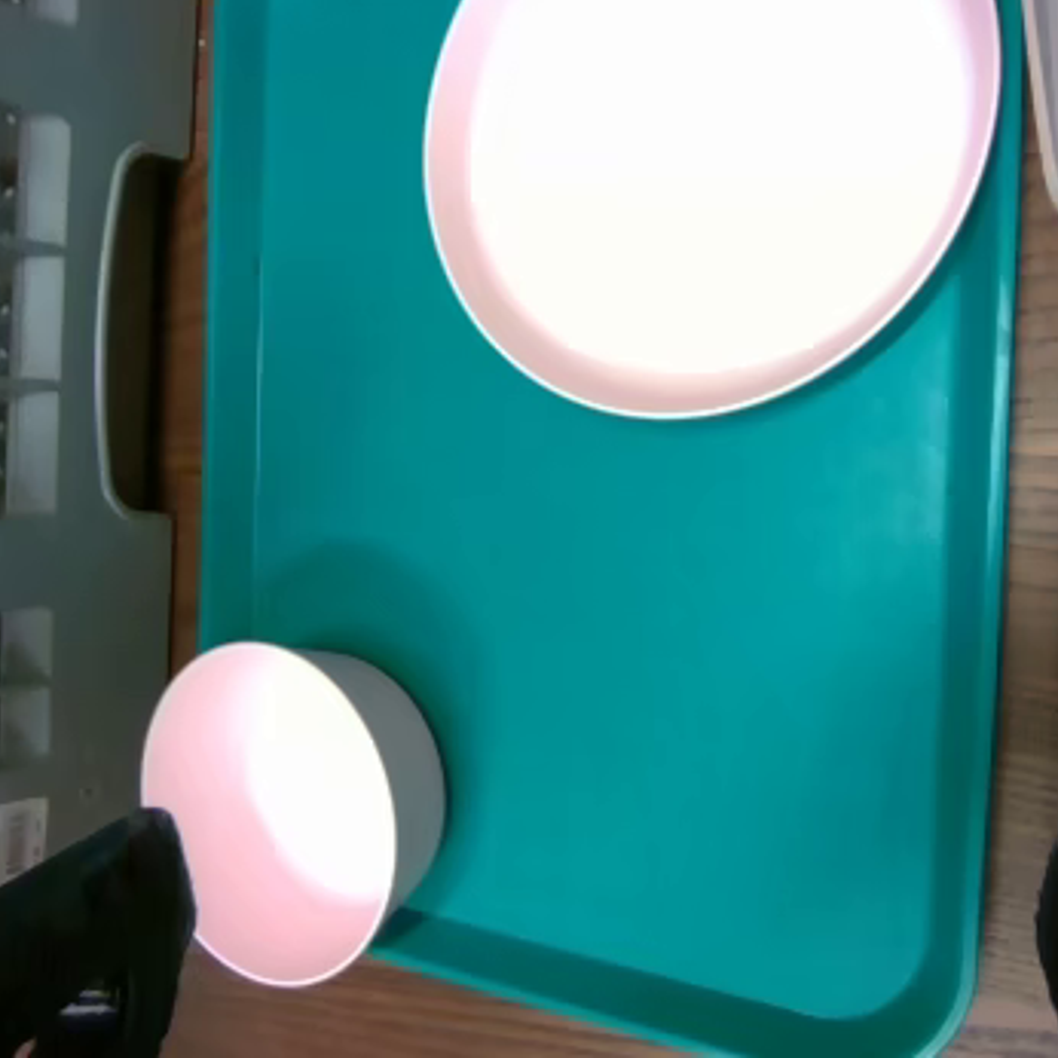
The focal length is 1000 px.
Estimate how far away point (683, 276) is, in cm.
32.0
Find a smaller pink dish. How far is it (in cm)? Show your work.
Position in the image: (295, 781)
Edge pixels: (241, 646), (360, 954)
Apparent size = sqrt((360 - 241)^2 + (954 - 646)^2) = 330 px
Actual size: about 11.7 cm
Distance = focal length * actual size / apparent size = 1000 * 11.7 / 330 = 35.5 cm
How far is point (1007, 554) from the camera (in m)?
0.283
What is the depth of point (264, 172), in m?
0.405
